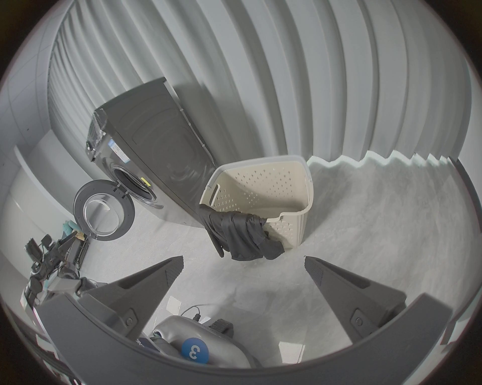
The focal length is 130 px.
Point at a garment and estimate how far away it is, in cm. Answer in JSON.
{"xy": [241, 233], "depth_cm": 40.2}
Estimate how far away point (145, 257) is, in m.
0.864
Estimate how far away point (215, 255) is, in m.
0.694
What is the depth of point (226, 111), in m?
0.706
